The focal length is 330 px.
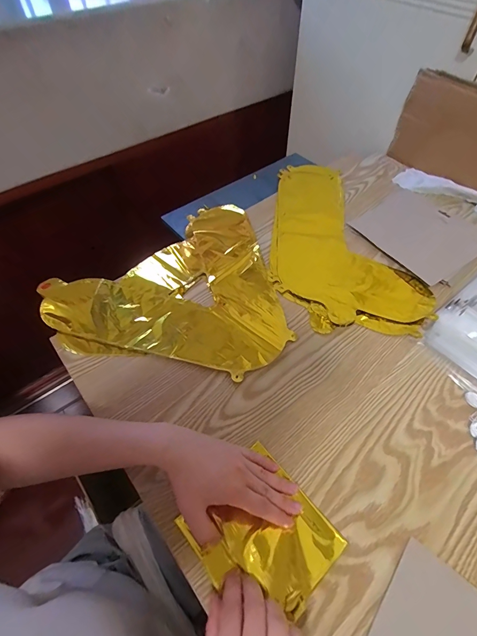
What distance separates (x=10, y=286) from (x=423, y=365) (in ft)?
3.257

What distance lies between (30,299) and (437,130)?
1.115 m

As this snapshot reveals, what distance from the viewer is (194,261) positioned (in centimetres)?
58.2

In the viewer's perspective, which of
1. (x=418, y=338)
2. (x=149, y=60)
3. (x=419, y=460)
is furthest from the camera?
(x=149, y=60)

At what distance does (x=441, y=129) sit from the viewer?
2.152ft

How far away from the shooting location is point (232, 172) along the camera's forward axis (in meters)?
1.062

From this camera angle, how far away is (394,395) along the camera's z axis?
44.1 centimetres

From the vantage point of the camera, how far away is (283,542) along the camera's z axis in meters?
0.350

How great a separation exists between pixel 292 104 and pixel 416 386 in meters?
0.936

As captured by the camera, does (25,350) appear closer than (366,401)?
No

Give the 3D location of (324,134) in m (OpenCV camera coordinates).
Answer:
(0.303, -0.645, 1.125)

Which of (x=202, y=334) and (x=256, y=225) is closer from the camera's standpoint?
(x=202, y=334)

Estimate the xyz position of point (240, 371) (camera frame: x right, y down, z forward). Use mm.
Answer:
(4, 73, 455)

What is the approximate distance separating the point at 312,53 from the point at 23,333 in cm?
122.6

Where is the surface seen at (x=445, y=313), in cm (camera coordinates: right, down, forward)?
(31.8, -0.7, 50.1)

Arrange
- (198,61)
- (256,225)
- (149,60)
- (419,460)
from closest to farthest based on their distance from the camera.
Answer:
1. (419,460)
2. (256,225)
3. (149,60)
4. (198,61)

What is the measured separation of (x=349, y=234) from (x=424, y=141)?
293 mm

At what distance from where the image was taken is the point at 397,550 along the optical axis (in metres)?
0.346

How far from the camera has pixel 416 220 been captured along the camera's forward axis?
2.061 ft

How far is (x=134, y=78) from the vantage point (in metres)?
0.801

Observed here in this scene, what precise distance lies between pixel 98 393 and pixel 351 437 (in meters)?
0.331

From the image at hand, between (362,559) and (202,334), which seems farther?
(202,334)

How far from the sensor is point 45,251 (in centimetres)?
83.7
